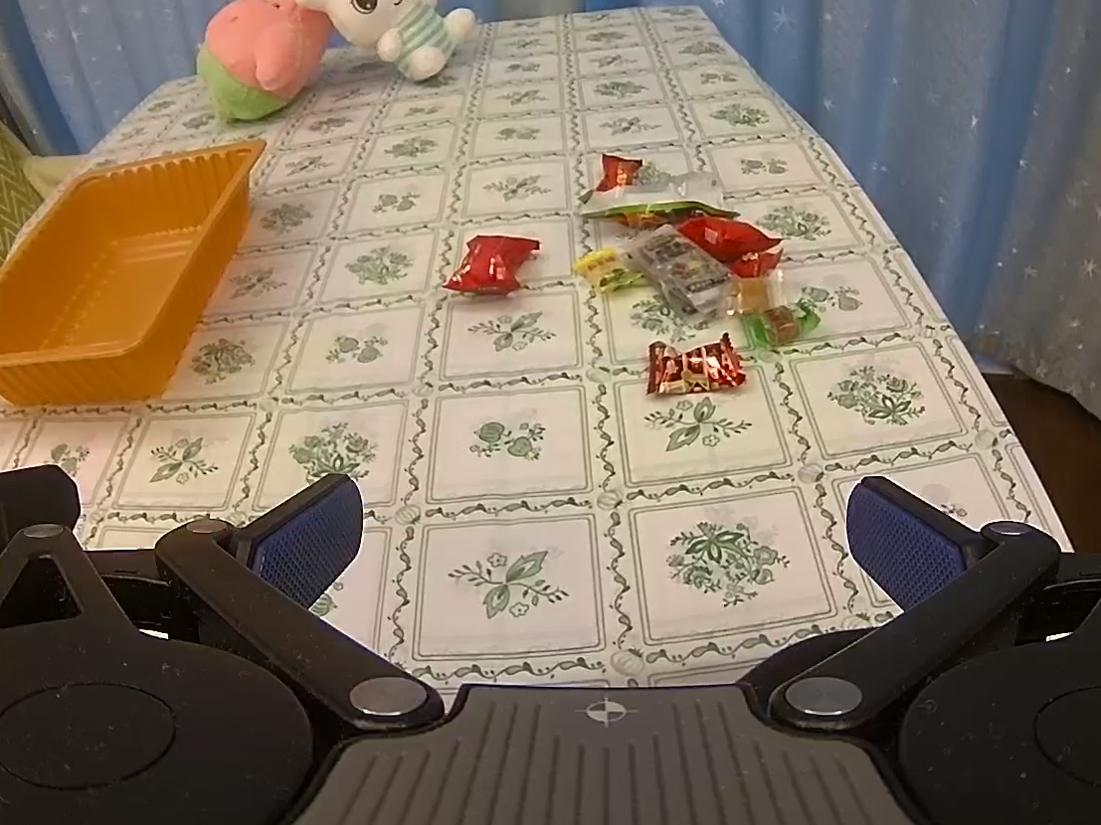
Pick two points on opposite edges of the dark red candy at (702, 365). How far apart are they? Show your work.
True size ≈ 5.5 cm
Edge pixels: (645, 371), (742, 361)
Size in pixels = √((742 - 645)² + (371 - 361)²) = 98 px
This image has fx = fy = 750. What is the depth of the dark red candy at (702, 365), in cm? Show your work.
Depth = focal length × true size / size in pixels = 750 × 5.5 / 98 = 42.1 cm
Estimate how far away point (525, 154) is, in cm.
63.8
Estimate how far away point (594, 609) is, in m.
0.312
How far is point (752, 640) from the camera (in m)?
0.293
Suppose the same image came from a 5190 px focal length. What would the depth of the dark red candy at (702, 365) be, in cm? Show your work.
Depth = focal length × true size / size in pixels = 5190 × 5.5 / 98 = 291.3 cm
